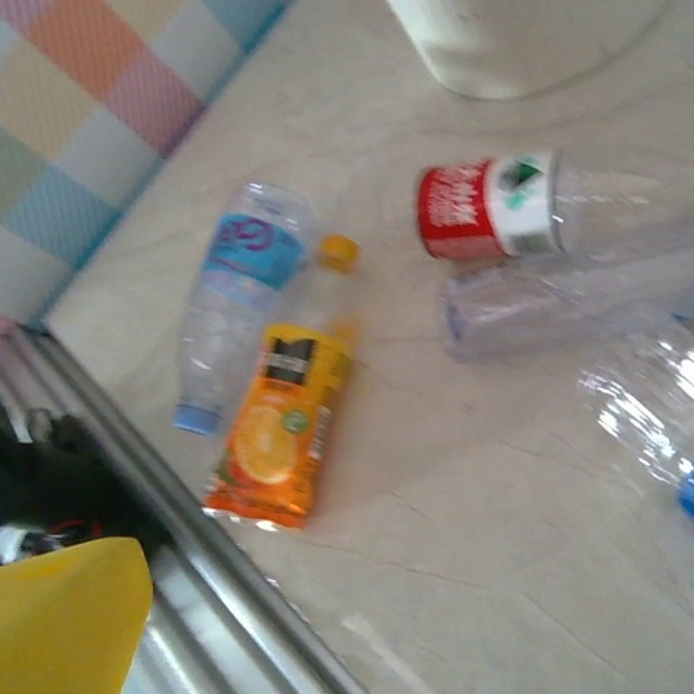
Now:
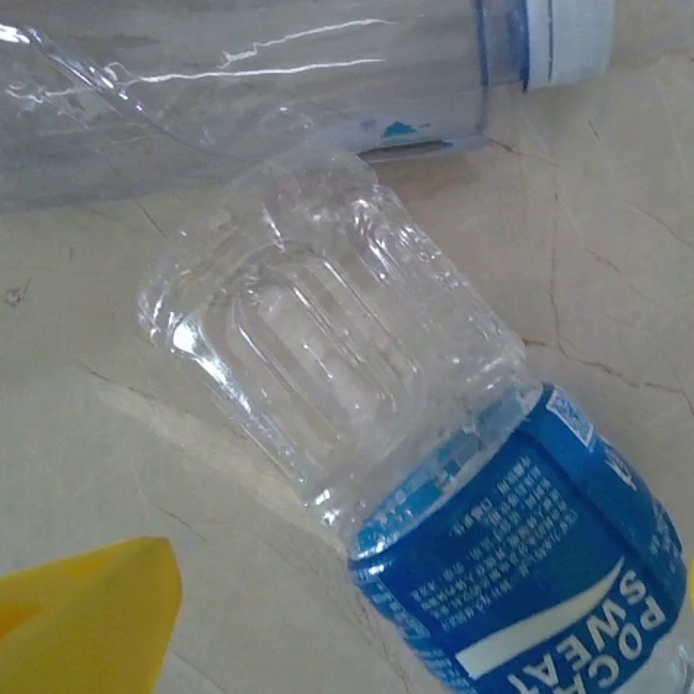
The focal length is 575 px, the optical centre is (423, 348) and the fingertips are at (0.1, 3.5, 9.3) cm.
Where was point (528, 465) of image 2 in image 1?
out of view
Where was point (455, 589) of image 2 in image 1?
out of view
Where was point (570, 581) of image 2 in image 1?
out of view
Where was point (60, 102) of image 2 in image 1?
[546, 304]
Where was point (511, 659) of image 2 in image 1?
out of view
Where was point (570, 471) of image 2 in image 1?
out of view
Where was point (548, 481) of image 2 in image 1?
out of view
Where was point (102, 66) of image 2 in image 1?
[564, 289]
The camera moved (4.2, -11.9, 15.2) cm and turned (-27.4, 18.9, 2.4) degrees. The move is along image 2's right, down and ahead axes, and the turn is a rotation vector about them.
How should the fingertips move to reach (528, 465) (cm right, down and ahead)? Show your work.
In image 1: out of view, so can't triangulate
Estimated depth ≈ 10.4 cm
Right of the camera = (x − centre x) × depth / focal length = (528 − 423) × 10.4 / 575 = 1.9 cm
Down from the camera = (y − centre y) × depth / focal length = (465 − 348) × 10.4 / 575 = 2.1 cm
From the fingertips = (right, down, depth) − fingertips = (1.9, 2.1, 10.4) − (0.1, 3.5, 9.3) = (1.8, -1.4, 1.1) cm
Between the fingers? no
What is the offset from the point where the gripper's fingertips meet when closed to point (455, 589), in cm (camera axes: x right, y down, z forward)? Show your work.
In image 1: out of view, so can't triangulate
Estimated depth ≈ 10.3 cm
Right of the camera = (x − centre x) × depth / focal length = (455 − 423) × 10.3 / 575 = 0.6 cm
Down from the camera = (y − centre y) × depth / focal length = (589 − 348) × 10.3 / 575 = 4.3 cm
From the fingertips = (right, down, depth) − fingertips = (0.6, 4.3, 10.3) − (0.1, 3.5, 9.3) = (0.5, 0.8, 1.0) cm
Between the fingers? maybe
